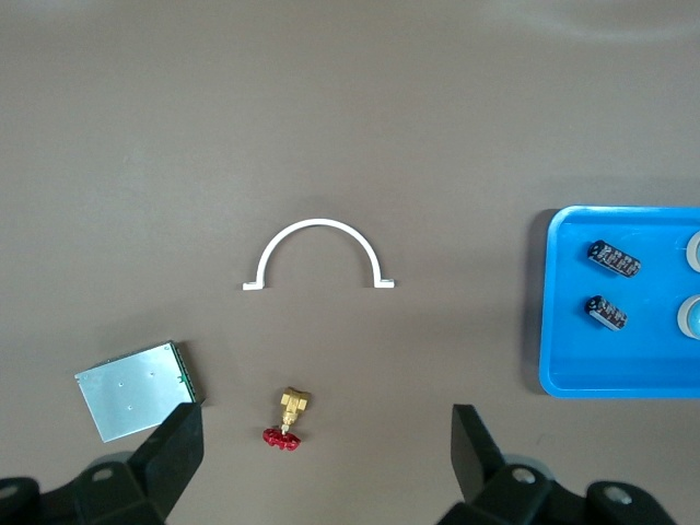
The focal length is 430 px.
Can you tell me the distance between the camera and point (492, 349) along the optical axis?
0.60 m

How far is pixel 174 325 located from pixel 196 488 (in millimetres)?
238

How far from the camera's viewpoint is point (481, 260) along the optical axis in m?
0.59

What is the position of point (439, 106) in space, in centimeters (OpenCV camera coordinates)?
(11.4, -21.4, 56.3)

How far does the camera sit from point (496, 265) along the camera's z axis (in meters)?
0.59

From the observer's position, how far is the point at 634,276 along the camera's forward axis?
1.950 ft

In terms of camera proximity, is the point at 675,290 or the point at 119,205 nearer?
the point at 119,205

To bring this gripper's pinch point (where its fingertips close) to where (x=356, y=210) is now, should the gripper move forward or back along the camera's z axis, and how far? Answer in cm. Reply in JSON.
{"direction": "forward", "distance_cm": 40.8}

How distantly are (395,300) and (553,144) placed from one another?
11.93 inches

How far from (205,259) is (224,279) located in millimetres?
37

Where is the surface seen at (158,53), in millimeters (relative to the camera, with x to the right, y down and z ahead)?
(-252, -276, 541)

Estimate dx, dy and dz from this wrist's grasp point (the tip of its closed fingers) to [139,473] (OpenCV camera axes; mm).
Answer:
(-47, -7, -52)

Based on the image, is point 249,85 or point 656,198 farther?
point 656,198

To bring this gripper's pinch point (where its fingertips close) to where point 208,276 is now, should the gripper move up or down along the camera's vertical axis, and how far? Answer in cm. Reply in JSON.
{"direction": "up", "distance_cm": 5.0}

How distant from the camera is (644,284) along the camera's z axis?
0.60m

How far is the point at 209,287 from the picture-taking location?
0.57 meters

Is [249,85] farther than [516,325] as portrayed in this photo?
No

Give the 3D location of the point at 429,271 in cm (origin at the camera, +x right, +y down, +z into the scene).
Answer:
(10.4, 0.6, 58.4)

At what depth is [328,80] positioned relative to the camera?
554 millimetres

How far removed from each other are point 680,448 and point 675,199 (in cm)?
36.8

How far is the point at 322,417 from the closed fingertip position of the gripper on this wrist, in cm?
45.9

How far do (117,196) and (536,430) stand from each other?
0.67 m

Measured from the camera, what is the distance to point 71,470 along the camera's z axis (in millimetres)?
588

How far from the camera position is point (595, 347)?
603mm

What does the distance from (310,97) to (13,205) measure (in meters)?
0.41
